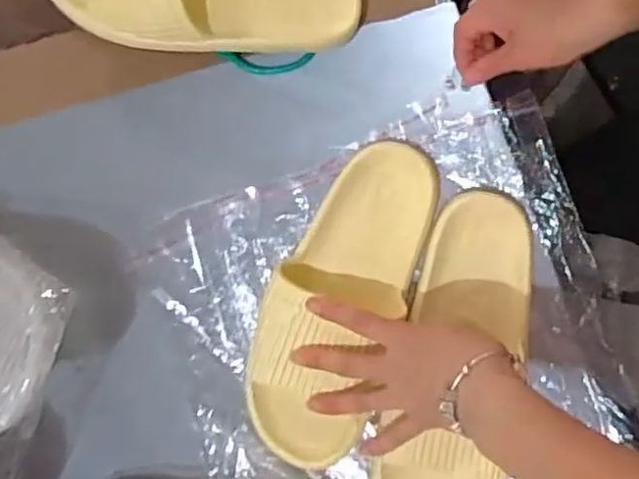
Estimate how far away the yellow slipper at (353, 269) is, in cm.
49.1
